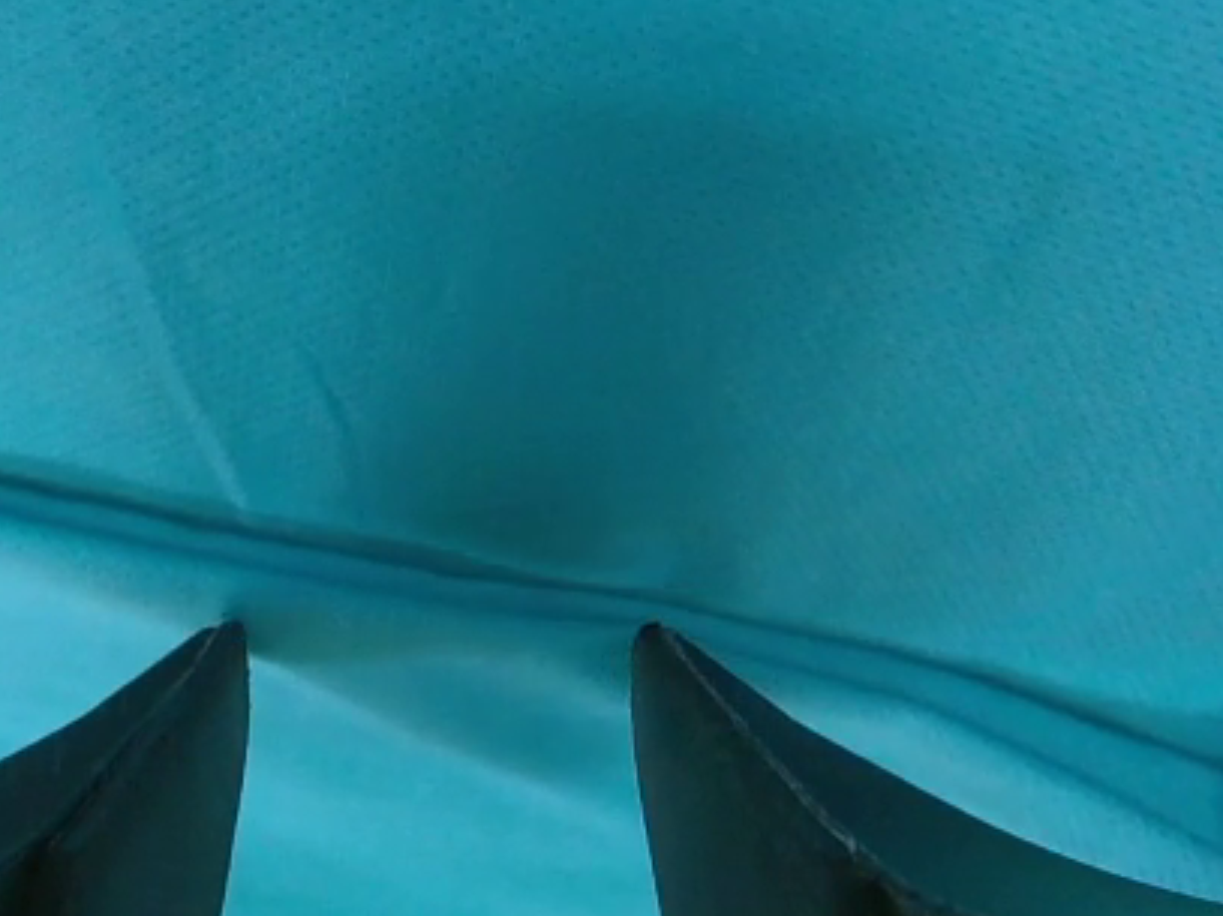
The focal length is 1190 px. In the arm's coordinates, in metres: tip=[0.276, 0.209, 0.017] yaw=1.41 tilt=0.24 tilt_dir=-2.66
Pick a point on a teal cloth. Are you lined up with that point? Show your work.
Teal cloth: at (455, 223)
Going straight down, the gripper lands at: (444, 615)
Error right in the picture ≈ 0.001 m
Error up in the picture ≈ 0.056 m
Picture right, in the arm's axes = (cos(yaw), sin(yaw)) = (cos(1.41), sin(1.41)) = (0.160, 0.987)
Picture up, in the arm's axes = (-sin(yaw), cos(yaw)) = (-0.987, 0.160)
Move = error right × picture right + error up × picture up = 0.001 × (0.160, 0.987) + 0.056 × (-0.987, 0.160) = (-0.055, 0.010) m
New position = tip + move = (0.276, 0.209) + (-0.055, 0.010) = (0.221, 0.219) m
Distance to move = √((-0.055)² + 0.010²) = 0.056 m
Lined up (within 0.02 m)? 0.056 ≥ 0.02, so no
